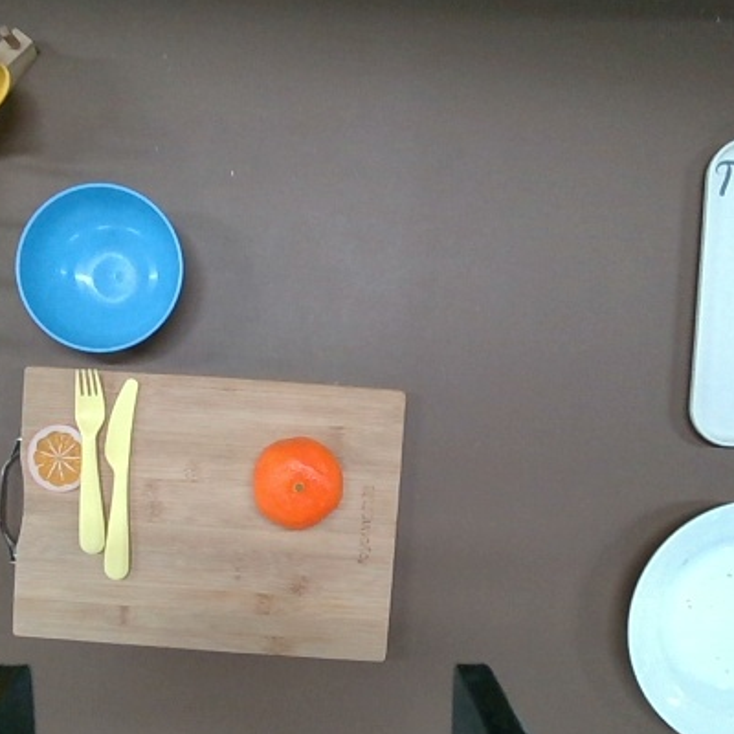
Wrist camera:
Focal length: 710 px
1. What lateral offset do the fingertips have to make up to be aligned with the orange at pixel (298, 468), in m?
From here, 0.016 metres to the right.
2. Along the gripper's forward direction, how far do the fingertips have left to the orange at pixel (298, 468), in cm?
Around 39.5 centimetres forward.
